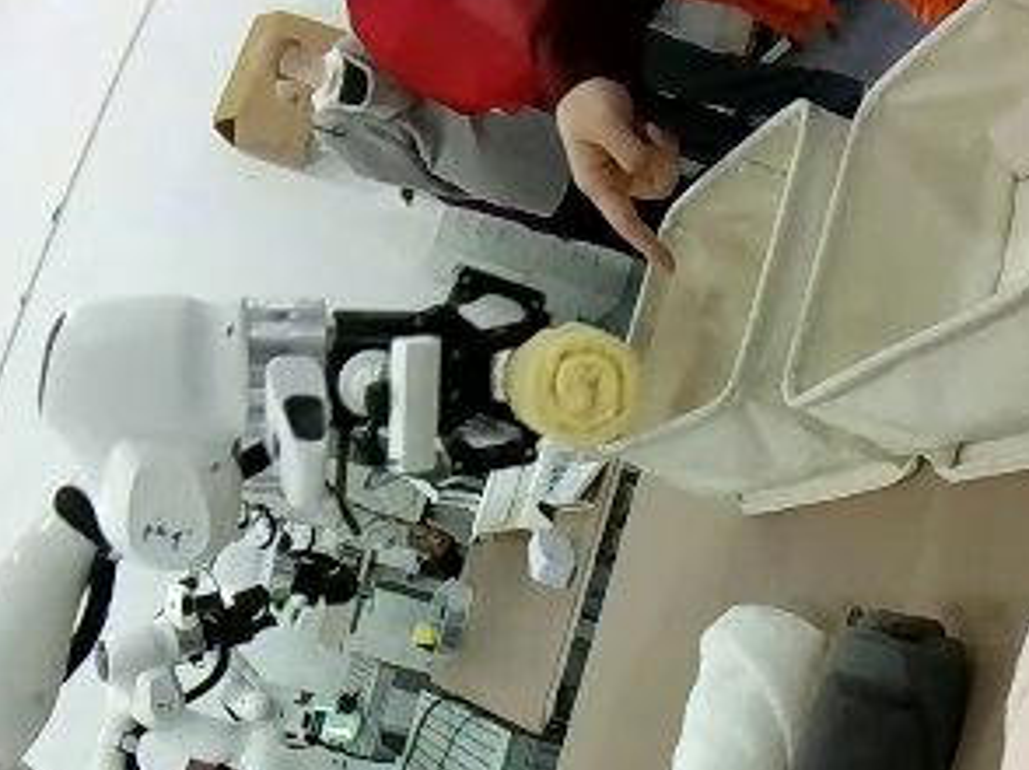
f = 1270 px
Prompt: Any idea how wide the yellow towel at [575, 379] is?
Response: 3.3 inches

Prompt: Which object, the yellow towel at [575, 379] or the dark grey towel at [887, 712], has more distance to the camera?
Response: the yellow towel

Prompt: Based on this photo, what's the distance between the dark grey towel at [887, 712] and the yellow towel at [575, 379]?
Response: 11.6 inches

